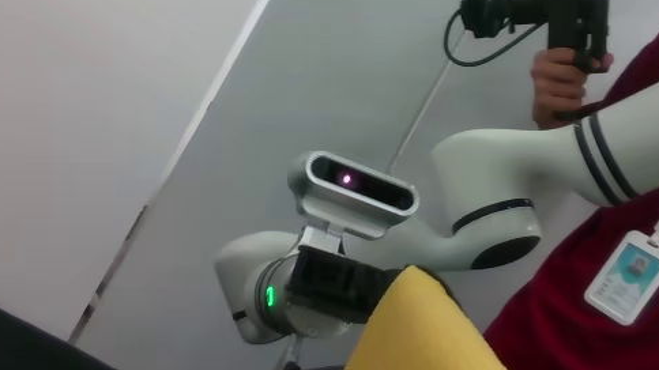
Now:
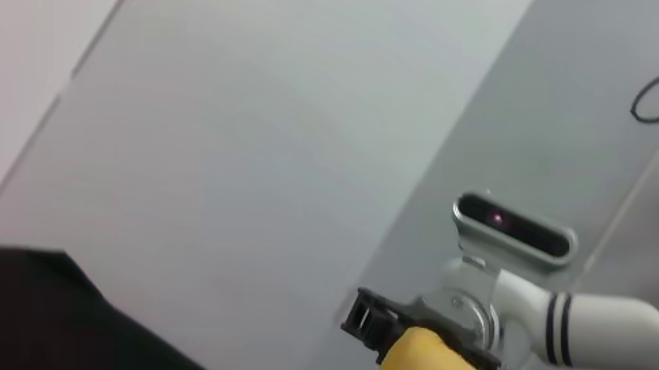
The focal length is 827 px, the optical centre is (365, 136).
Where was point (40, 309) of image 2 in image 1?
out of view
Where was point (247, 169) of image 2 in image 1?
[16, 89]
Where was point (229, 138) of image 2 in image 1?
out of view
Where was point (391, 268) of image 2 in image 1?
[204, 179]
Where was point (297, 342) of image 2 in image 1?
[89, 265]
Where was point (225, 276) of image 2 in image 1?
[2, 205]
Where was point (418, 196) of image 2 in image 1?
[228, 104]
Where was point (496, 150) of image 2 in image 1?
[304, 53]
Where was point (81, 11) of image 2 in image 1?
out of view
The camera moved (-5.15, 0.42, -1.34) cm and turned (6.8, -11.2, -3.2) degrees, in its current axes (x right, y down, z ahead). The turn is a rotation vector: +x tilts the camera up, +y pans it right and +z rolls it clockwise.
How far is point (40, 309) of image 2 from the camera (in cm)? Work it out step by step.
Same point in image 1: out of view, so can't triangulate
Estimated depth ≈ 80.2 cm
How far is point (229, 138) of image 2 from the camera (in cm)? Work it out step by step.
Same point in image 1: out of view, so can't triangulate
Estimated depth ≈ 92.9 cm
